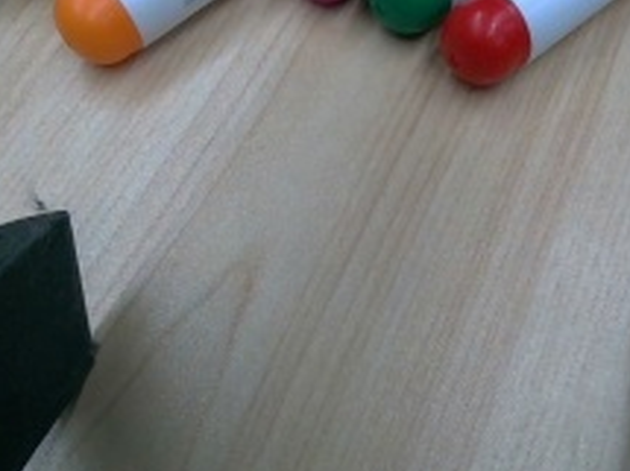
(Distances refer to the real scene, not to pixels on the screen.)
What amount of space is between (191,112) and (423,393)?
0.062 meters

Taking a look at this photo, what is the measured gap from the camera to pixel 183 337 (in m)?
0.096

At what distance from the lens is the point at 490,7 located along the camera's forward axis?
0.102m

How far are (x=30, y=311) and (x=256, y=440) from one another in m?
0.036

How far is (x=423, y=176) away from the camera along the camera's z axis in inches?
4.18

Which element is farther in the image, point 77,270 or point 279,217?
point 279,217

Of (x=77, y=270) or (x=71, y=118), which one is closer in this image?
(x=77, y=270)

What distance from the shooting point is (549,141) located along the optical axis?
10.8 cm

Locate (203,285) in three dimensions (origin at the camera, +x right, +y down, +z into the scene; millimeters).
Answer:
(-17, 8, 100)

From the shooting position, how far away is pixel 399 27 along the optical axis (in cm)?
11.1

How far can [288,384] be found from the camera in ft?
0.304

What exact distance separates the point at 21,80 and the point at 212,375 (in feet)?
0.215

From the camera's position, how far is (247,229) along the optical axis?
10.3cm

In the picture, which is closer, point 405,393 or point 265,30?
point 405,393

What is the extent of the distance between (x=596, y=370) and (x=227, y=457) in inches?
2.18

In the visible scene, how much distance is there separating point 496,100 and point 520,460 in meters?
0.061

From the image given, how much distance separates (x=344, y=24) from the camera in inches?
4.72

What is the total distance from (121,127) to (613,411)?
9.1cm

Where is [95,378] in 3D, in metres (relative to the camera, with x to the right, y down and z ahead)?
(-0.032, 0.021, 0.094)

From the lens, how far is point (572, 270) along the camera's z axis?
0.323ft

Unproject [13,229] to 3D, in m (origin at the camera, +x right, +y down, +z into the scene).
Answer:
(-0.035, -0.001, 0.075)
